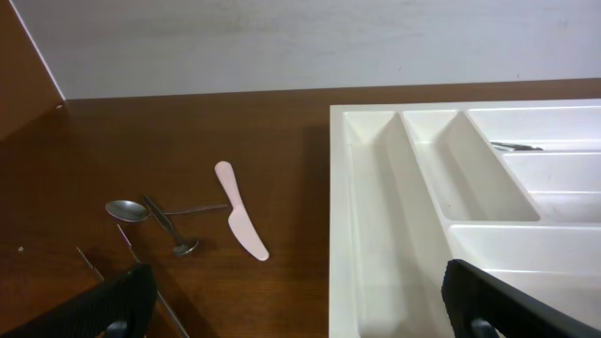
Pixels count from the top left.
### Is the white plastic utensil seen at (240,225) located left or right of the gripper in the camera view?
left

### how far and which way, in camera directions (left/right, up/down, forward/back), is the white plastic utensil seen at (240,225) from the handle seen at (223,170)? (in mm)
right by 38 millimeters; down by 58 millimeters; back by 80 millimeters

